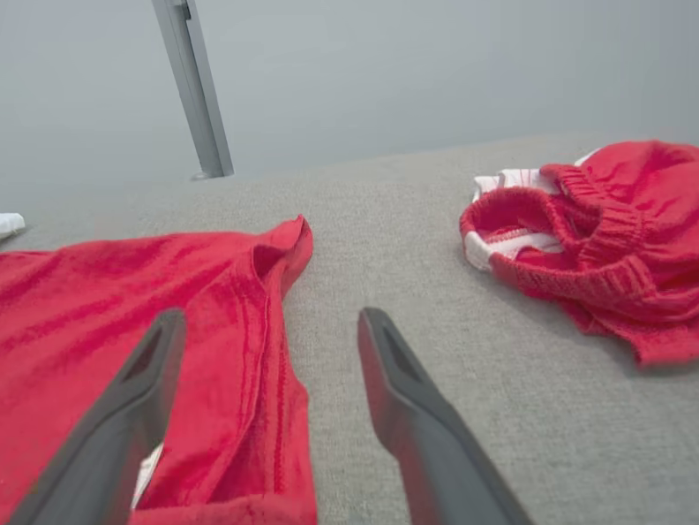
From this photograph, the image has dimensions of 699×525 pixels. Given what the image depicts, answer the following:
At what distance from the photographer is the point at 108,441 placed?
0.064m

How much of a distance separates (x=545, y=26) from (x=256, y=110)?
0.407m

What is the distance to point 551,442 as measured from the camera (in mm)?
177

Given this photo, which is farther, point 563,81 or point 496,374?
point 563,81

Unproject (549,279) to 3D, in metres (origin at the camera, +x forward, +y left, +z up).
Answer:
(0.213, -0.086, -0.008)

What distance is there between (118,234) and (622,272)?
31.0 cm

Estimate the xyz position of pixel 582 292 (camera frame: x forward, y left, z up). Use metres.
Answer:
(0.207, -0.097, -0.013)

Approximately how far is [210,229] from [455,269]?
0.559ft

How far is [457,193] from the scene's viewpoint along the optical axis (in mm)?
341

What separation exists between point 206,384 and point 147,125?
622 mm

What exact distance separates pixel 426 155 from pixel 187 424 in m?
0.326

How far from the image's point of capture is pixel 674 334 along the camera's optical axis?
0.652 feet

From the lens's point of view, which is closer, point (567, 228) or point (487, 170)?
point (567, 228)

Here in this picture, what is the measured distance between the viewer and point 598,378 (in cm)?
20.0

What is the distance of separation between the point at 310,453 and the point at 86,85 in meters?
0.703

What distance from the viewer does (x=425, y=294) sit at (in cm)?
24.3

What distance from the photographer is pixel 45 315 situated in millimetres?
230

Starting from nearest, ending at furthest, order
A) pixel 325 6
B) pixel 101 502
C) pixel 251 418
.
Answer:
pixel 101 502
pixel 251 418
pixel 325 6

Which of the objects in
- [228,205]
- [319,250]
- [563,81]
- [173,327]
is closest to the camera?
[173,327]

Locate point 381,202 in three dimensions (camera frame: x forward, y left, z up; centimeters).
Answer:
(33.5, -2.1, 4.4)

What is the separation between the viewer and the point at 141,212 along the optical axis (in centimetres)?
35.1

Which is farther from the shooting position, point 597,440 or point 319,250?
point 319,250

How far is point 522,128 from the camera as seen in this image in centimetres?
71.8
